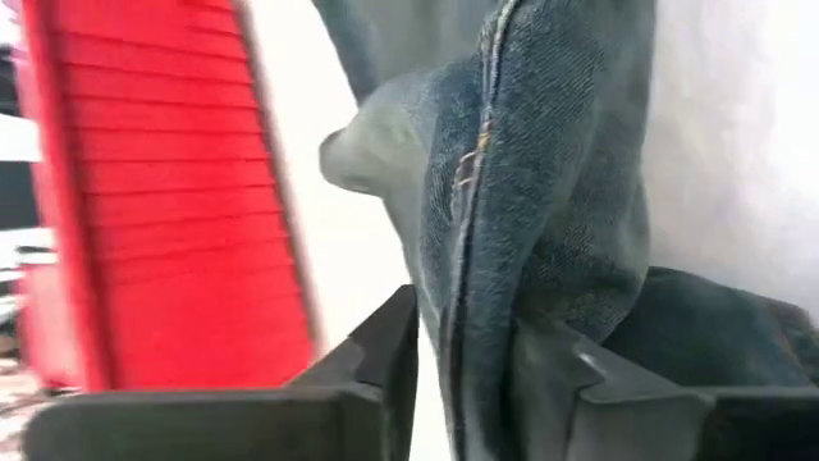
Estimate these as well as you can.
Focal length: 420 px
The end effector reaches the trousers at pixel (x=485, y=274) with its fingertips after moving 0.4 cm right, 2.0 cm up and 2.3 cm back.
